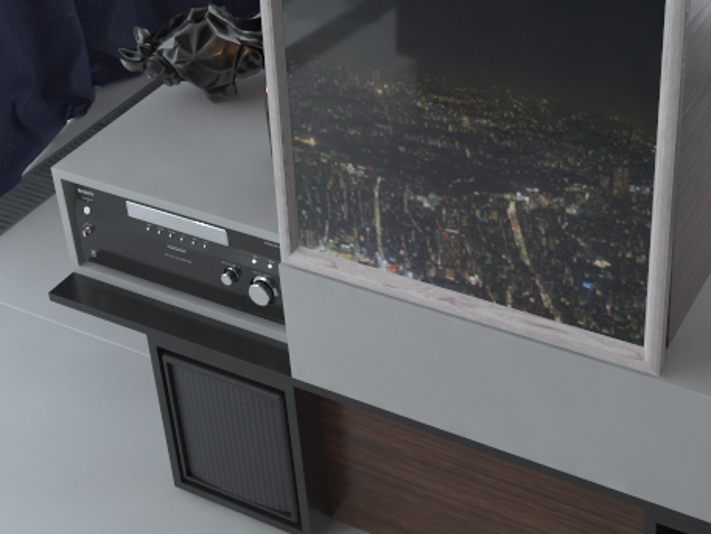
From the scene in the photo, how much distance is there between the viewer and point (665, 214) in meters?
1.42

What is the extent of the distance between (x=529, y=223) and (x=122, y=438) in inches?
38.7

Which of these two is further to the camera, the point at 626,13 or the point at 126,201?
the point at 126,201

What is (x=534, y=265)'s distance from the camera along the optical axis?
5.12 feet

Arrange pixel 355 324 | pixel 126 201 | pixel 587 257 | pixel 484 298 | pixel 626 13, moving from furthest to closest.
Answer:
pixel 126 201 → pixel 355 324 → pixel 484 298 → pixel 587 257 → pixel 626 13

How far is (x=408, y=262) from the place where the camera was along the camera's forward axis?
166cm

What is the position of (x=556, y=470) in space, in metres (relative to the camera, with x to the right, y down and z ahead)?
(0.24, 0.24, 1.71)

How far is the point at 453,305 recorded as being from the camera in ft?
5.39

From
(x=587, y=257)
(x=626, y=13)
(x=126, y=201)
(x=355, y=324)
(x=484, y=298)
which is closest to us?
(x=626, y=13)

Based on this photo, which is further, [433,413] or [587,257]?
[433,413]

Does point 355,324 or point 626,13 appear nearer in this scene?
point 626,13

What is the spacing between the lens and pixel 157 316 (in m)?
2.00

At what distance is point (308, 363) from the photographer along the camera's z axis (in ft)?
6.03

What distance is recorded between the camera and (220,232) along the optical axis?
1.89 metres

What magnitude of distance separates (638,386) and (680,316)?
0.10m

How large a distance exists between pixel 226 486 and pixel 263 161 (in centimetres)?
50

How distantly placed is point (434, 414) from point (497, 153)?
1.33 feet

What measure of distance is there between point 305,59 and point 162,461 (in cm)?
87

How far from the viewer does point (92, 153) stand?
79.3 inches

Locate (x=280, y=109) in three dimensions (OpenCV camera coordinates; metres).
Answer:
(-0.09, -0.19, 1.63)

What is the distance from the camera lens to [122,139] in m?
2.04

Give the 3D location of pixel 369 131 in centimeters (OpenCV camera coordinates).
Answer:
(2, -16, 159)

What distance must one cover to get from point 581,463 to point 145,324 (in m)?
0.66
